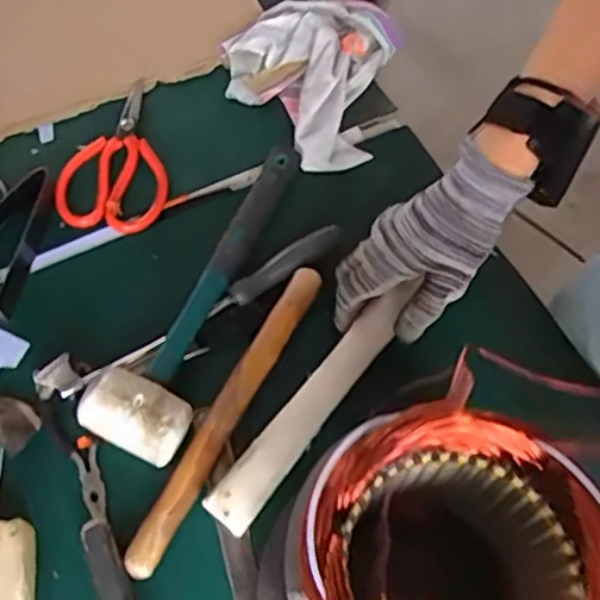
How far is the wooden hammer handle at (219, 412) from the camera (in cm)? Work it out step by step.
Edges: (312, 268), (130, 576)
True span across the line of sight ≈ 25.7 cm
Apparent span = √((312 − 130)² + (576 − 268)²) = 358 px
Focal length ≈ 690 px
Depth = focal length × true span ÷ apparent span = 690 × 25.7 ÷ 358 = 49.5 cm
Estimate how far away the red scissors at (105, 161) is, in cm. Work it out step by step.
Edges: (137, 84), (137, 233)
True span across the line of sight ≈ 13.2 cm
Apparent span = 233 − 84 = 149 px
Depth = focal length × true span ÷ apparent span = 690 × 13.2 ÷ 149 = 61.1 cm
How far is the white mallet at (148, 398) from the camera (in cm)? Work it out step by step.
Edges: (288, 148), (116, 447)
True span across the line of sight ≈ 26.8 cm
Apparent span = √((288 − 116)² + (447 − 148)²) = 345 px
Depth = focal length × true span ÷ apparent span = 690 × 26.8 ÷ 345 = 53.6 cm
